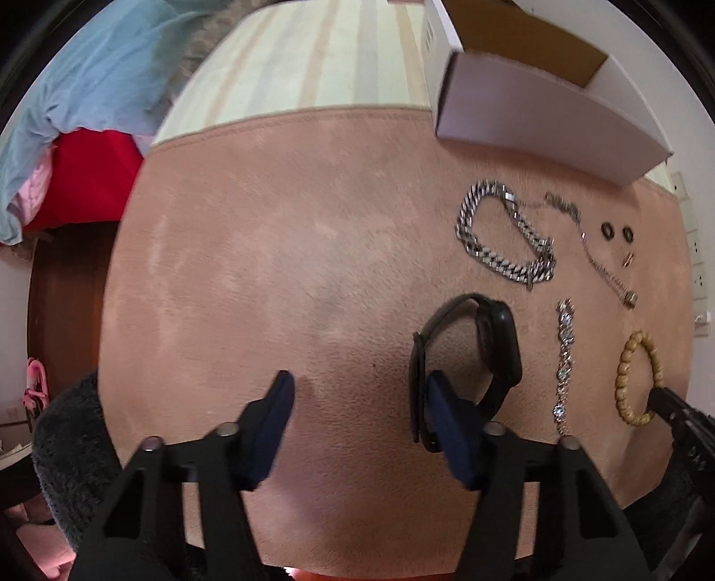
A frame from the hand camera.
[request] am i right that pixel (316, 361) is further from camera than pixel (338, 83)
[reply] Nope.
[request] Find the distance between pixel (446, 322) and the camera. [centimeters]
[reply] 13.4
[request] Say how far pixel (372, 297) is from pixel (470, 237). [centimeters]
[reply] 6.3
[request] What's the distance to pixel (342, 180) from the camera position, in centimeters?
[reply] 14.6
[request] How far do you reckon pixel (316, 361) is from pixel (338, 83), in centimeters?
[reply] 19.5
